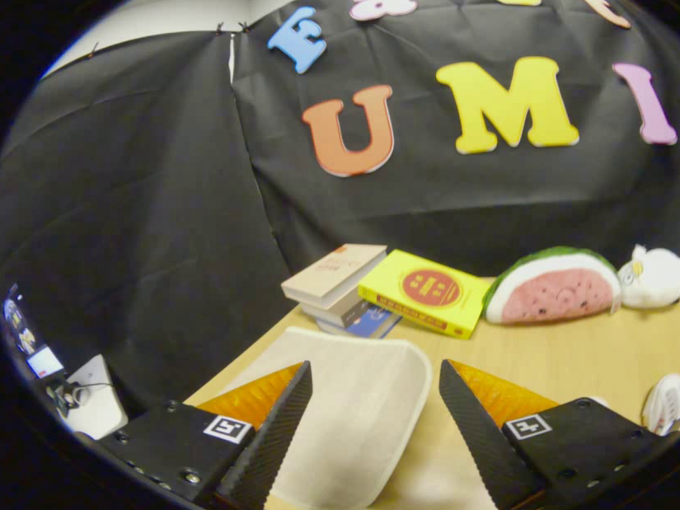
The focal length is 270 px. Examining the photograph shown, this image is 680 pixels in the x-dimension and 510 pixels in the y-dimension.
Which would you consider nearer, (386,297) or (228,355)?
(386,297)

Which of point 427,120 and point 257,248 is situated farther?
point 257,248

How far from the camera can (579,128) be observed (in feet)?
1.317

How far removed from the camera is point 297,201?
3.218 feet

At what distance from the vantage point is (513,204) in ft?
1.988

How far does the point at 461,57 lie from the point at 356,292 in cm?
81.2

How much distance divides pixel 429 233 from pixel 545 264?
0.423 metres

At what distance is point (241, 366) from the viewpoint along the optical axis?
57.5 centimetres

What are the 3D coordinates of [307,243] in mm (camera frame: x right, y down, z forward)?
(-132, -53, 1079)

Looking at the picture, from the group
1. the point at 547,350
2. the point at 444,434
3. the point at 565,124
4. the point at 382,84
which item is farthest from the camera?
the point at 382,84

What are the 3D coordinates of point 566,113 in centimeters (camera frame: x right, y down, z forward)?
(58.6, -44.2, 40.3)

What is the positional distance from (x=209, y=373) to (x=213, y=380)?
19.45 inches

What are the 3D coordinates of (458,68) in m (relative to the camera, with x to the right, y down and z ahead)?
(0.306, -0.608, 0.509)

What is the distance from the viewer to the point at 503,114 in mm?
517

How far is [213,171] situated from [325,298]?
72.0 cm

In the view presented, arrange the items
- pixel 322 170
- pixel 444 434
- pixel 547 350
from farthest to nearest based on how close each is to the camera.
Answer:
pixel 322 170 > pixel 547 350 > pixel 444 434

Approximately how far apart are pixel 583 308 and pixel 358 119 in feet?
2.819

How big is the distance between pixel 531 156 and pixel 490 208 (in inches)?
8.43

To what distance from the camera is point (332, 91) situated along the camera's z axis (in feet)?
2.428

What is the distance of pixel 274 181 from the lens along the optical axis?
0.984 m

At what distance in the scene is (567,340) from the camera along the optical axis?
0.334 m

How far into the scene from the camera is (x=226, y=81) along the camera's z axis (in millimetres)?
815

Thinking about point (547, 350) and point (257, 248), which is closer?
point (547, 350)
